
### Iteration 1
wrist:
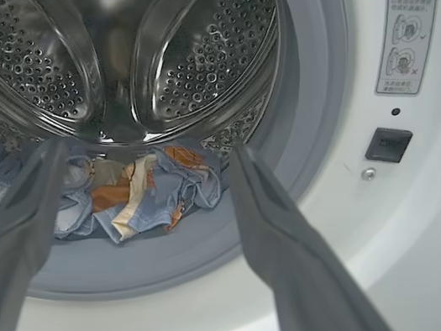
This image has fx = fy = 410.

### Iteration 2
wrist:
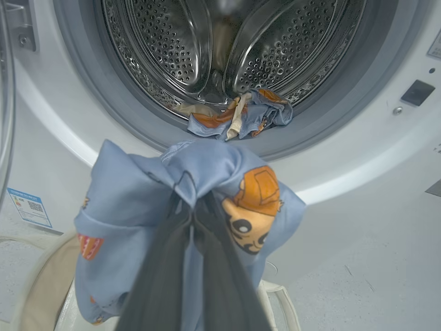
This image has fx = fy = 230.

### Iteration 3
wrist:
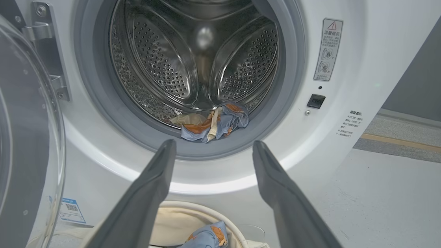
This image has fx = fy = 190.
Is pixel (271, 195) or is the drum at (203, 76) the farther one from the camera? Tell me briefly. The drum at (203, 76) sits farther back.
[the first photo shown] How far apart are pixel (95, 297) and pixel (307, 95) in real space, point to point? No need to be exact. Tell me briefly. Around 0.22 m, point to point.
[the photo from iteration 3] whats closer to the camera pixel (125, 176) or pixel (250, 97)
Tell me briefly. Pretty sure it's pixel (125, 176).
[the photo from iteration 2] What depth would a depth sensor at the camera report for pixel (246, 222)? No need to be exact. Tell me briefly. I'd estimate 0.10 m.
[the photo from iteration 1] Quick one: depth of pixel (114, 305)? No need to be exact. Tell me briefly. It's roughly 0.34 m from the lens.
